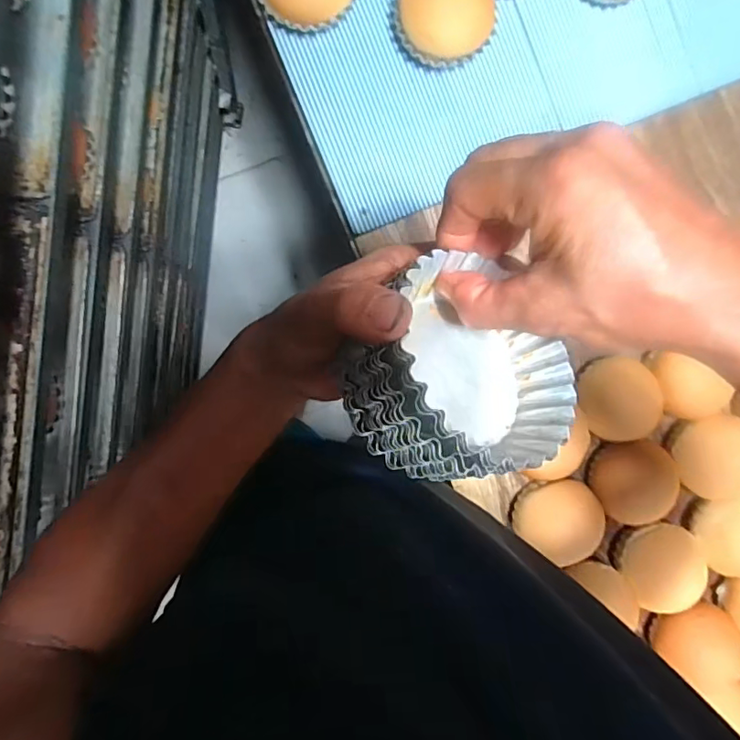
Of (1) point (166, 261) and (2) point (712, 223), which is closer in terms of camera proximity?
(2) point (712, 223)

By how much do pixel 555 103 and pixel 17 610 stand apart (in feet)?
2.02

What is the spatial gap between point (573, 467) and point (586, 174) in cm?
45.7

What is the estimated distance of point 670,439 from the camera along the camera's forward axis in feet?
2.01

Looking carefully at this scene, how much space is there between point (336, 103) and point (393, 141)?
7.0 centimetres

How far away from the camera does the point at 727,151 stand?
604 millimetres

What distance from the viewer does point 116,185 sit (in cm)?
56.6

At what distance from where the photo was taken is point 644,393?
56.2cm

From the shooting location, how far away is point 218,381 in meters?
0.29

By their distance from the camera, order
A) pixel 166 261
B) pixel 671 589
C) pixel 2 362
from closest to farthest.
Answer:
pixel 2 362
pixel 671 589
pixel 166 261

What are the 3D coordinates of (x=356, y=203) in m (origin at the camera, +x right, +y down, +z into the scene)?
(-0.015, -0.172, 0.537)

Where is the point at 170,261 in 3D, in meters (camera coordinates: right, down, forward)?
(-0.305, -0.167, 0.789)

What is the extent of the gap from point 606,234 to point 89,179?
458mm

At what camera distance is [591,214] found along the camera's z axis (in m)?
0.19

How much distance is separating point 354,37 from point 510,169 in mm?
409

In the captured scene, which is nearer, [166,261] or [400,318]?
[400,318]

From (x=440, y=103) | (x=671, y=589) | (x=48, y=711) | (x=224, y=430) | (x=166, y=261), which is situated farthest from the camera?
(x=166, y=261)

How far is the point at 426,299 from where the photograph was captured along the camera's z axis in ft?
0.87

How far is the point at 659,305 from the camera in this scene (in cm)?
19.9

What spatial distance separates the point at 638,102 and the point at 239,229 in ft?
2.81

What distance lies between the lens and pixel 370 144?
21.24 inches

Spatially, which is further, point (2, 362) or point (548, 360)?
point (2, 362)

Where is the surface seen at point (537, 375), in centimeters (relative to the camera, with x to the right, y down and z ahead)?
(8.4, 0.2, 27.0)
